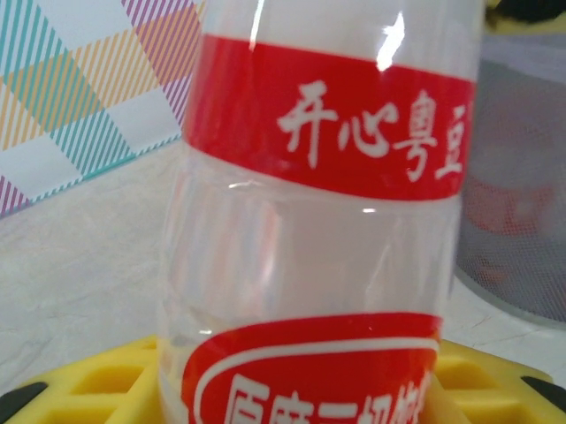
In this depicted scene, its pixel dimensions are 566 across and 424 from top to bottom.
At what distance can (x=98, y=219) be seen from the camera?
0.479m

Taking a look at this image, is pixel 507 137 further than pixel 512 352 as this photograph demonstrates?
No

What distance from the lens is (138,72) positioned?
1.622 ft

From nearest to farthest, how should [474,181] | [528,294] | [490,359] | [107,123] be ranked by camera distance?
1. [490,359]
2. [474,181]
3. [528,294]
4. [107,123]

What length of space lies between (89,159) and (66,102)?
97 mm

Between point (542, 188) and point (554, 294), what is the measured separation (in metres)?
0.104

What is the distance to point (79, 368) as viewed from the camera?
68 millimetres

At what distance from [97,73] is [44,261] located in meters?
0.261

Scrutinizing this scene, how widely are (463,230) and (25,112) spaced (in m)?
0.549

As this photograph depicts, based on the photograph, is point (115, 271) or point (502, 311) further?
point (115, 271)

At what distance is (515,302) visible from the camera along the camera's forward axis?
312 mm

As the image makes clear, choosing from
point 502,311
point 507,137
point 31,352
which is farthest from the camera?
point 31,352

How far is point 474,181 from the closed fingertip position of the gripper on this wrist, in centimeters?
23.0

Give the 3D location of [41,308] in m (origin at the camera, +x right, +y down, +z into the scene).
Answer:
(-0.278, 0.112, 0.404)

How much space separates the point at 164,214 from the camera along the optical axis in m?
0.466

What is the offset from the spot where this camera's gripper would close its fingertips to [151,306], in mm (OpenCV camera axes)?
(-141, 68, 292)

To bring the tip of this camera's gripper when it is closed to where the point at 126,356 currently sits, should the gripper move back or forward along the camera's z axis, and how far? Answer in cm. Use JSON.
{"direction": "back", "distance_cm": 2.1}

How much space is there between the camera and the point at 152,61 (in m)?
0.493

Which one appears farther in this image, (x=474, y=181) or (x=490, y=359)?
(x=474, y=181)

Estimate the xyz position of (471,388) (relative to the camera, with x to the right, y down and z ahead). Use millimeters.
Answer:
(39, 35, 69)

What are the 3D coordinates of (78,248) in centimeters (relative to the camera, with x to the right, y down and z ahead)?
(-26.2, 4.7, 45.2)

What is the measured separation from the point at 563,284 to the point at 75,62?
575 millimetres

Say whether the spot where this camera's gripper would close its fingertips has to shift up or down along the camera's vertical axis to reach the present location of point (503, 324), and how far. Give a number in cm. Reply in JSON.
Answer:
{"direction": "down", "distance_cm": 6.8}

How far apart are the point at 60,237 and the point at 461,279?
0.498 metres

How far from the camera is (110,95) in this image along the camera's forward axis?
1.633 ft

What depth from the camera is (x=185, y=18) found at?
47.6cm

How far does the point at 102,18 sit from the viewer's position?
0.432 meters
